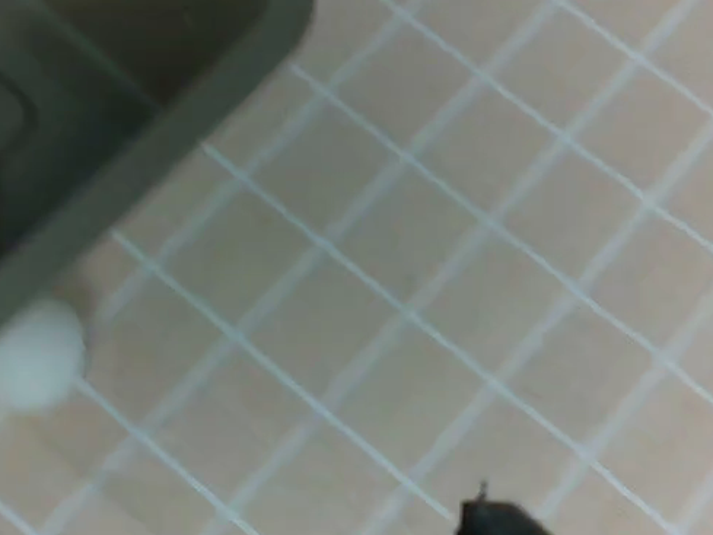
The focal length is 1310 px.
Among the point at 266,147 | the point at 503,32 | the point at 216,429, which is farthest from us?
the point at 503,32

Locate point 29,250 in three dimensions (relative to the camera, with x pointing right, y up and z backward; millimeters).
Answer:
(-87, 5, -344)

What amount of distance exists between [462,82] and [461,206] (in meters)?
0.05

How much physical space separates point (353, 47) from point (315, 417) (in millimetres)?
145

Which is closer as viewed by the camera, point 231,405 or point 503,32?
point 231,405

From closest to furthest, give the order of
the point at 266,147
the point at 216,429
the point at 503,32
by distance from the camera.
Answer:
the point at 216,429 < the point at 266,147 < the point at 503,32

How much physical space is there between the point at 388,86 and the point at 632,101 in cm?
9.4

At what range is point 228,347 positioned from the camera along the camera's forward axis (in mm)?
442

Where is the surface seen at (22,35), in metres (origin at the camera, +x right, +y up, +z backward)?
(-0.120, 0.084, -0.465)

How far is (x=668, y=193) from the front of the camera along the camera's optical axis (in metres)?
0.51

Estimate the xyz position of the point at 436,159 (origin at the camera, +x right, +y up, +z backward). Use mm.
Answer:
(29, 39, -487)

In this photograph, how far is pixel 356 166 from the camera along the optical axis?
0.48 metres

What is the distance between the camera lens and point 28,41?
46.4cm

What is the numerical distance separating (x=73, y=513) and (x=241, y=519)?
54 mm

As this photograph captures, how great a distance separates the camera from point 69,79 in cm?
46.2

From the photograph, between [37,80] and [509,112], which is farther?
[509,112]

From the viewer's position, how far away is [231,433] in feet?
1.42

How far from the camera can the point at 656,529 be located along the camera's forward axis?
0.46 m

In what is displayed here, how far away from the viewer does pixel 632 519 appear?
0.46m

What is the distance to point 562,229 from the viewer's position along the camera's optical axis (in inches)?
19.24

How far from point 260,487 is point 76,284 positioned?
92 millimetres

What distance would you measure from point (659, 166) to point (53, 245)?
0.25 meters

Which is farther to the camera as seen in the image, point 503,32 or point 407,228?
point 503,32
